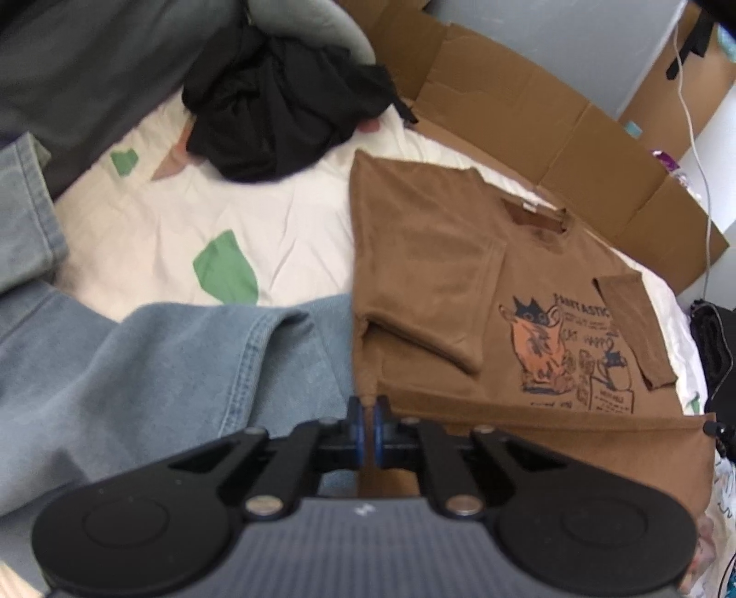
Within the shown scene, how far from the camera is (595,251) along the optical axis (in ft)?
1.52

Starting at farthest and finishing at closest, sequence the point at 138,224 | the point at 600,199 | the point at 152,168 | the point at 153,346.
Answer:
the point at 600,199 → the point at 152,168 → the point at 138,224 → the point at 153,346

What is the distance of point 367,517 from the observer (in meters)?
0.06

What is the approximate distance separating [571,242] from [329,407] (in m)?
0.45

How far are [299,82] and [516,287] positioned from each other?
338mm

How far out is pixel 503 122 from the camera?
534 mm

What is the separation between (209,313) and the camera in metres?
0.22

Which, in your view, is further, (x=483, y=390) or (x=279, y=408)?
(x=483, y=390)

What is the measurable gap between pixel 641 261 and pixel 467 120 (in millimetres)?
485

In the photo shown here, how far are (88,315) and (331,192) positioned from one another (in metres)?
0.25

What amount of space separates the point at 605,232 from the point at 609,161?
157 mm

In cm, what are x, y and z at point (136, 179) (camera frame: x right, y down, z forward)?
(-24.0, -15.5, 27.7)

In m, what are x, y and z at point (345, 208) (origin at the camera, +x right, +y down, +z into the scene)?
(-0.018, -0.116, 0.321)

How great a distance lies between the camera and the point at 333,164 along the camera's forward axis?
1.142ft

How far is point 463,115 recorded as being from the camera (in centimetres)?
56.1

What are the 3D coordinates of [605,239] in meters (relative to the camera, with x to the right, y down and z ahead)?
(0.514, -0.185, 0.578)

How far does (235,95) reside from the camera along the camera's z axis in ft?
0.96

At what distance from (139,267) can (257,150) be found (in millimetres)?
161

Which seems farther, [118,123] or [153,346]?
[118,123]

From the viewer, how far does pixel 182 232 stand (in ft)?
0.85

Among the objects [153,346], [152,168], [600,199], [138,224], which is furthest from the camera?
[600,199]

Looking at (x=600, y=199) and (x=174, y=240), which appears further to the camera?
(x=600, y=199)

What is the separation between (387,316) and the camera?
241 mm
